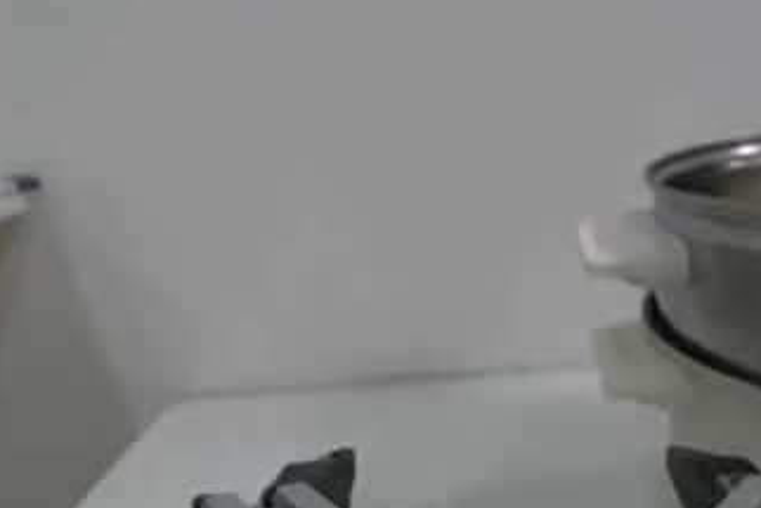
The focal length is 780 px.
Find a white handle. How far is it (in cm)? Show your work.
Pixel: (632, 249)
Edges: (581, 259), (684, 243)
Apparent size = √((684 - 581)² + (259 - 243)²) = 104 px
Actual size ≈ 4.6 cm
Distance = focal length × actual size / apparent size = 780 × 4.6 / 104 = 34.5 cm
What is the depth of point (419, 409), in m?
0.661
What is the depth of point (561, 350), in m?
0.717
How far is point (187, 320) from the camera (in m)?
0.712
